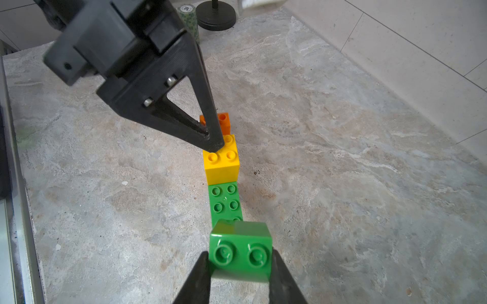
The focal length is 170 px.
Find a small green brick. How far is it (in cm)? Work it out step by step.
Location: (241, 241)
Edge pixels: (209, 248), (271, 253)
Size in the image = sqrt((271 - 209)^2 + (253 - 248)^2) = 62 px
Real size ≈ 3.2 cm
Depth = focal length * real size / size in the image = 170 * 3.2 / 62 = 8.8 cm
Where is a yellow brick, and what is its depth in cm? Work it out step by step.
Location: (222, 163)
Edge pixels: (203, 162), (238, 157)
Size in the image = sqrt((238 - 203)^2 + (162 - 157)^2) = 35 px
Real size ≈ 3.2 cm
Depth = focal length * real size / size in the image = 170 * 3.2 / 35 = 15.5 cm
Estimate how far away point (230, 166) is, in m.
0.158
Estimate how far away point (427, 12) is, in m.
0.332
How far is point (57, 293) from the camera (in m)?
0.218
